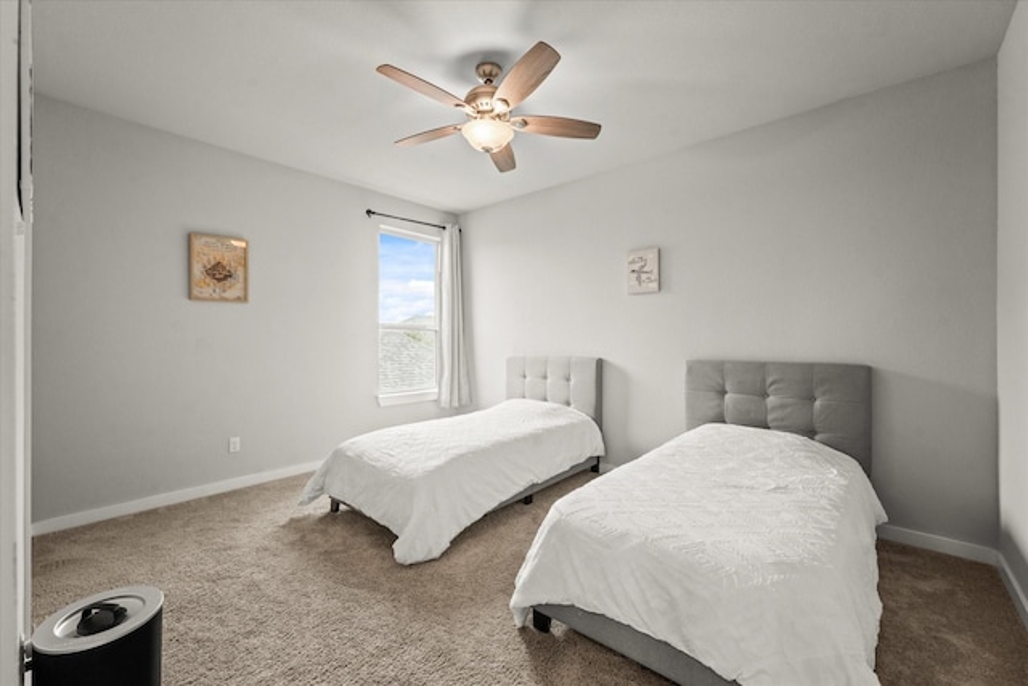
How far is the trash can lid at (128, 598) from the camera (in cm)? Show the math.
Edges: (30, 643), (164, 595)
True size ≈ 31.6 cm
Apparent size = √((164 - 30)² + (643 - 595)²) = 142 px
Focal length ≈ 460 px
Depth = focal length · true size / apparent size = 460 · 31.6 / 142 = 102.4 cm
